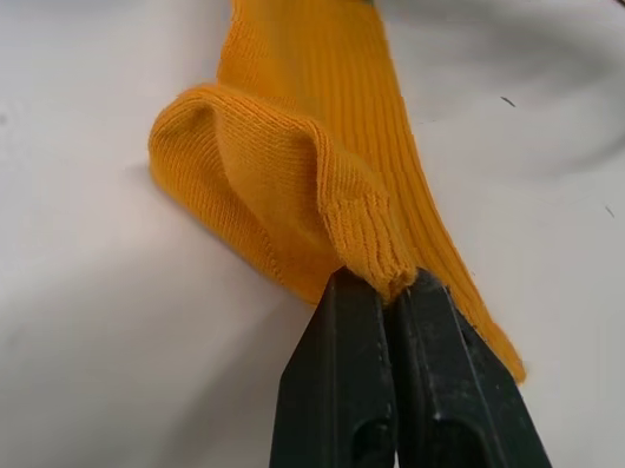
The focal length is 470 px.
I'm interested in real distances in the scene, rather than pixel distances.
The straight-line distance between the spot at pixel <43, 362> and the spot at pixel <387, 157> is 10.6 centimetres.
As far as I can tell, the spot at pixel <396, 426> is 5.9 centimetres from the camera.
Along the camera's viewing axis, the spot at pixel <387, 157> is 14.7 centimetres out.
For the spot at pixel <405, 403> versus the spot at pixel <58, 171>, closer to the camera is the spot at pixel <405, 403>.
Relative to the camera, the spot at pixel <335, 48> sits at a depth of 16.4 centimetres.
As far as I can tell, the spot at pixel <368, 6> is 18.8 centimetres from the camera.
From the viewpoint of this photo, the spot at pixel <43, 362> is 9.6 centimetres away.
